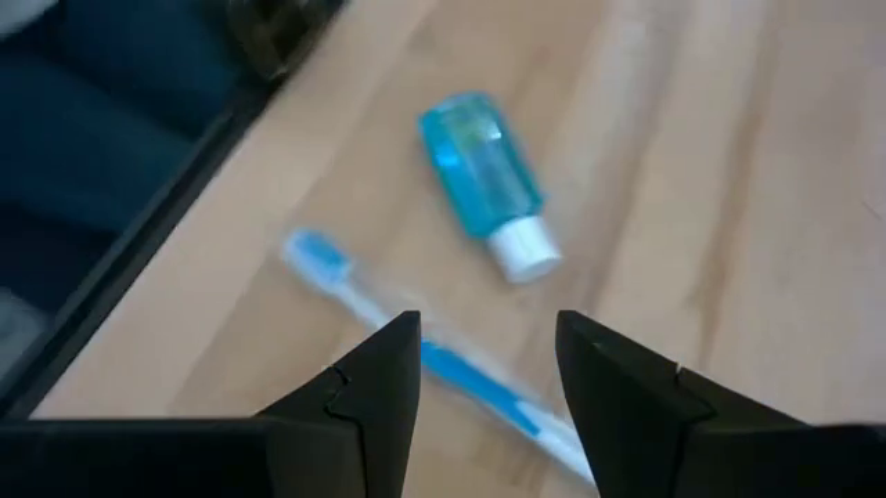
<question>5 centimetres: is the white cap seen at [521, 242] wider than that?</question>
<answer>nope</answer>
